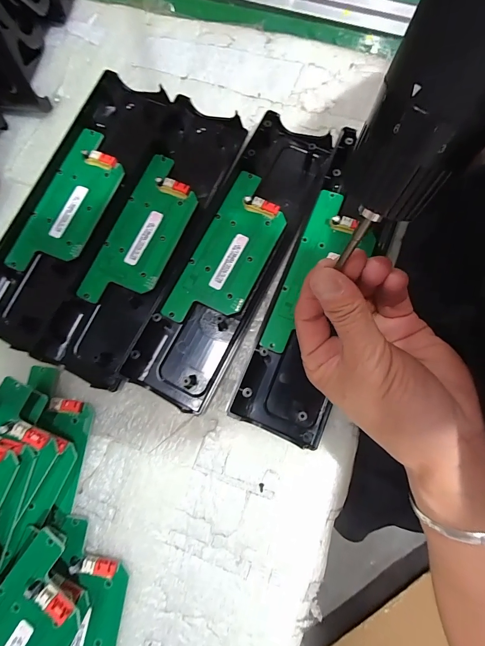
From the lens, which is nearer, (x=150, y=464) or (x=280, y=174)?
(x=150, y=464)

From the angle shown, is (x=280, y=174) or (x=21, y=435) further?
(x=280, y=174)

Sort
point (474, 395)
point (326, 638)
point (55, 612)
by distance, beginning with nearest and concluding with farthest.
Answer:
1. point (474, 395)
2. point (55, 612)
3. point (326, 638)

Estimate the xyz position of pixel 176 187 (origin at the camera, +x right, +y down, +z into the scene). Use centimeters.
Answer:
(-5.4, -11.2, 25.9)

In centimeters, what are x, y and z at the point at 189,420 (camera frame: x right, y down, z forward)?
(-4.0, 7.3, 23.5)

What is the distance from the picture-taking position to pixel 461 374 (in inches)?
6.27

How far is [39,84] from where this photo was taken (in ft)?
1.010

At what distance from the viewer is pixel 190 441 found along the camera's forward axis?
233 millimetres

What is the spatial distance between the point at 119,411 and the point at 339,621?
1050 millimetres

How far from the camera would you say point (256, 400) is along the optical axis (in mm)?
232

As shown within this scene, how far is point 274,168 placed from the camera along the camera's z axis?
27.5 cm

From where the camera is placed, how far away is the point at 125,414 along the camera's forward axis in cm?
24.0

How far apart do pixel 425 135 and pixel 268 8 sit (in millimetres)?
366

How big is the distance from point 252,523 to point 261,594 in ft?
0.140

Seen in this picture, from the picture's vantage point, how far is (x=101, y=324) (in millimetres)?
253

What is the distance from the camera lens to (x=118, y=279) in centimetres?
25.0

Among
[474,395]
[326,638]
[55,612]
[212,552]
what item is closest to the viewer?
[474,395]

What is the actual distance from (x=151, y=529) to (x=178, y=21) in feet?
1.500

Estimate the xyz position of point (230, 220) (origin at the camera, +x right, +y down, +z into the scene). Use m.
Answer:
(-0.010, -0.083, 0.257)

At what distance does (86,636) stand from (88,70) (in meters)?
0.466

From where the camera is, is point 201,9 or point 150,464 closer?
point 150,464

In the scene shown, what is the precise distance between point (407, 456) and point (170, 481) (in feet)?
0.524

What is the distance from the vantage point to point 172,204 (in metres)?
0.262
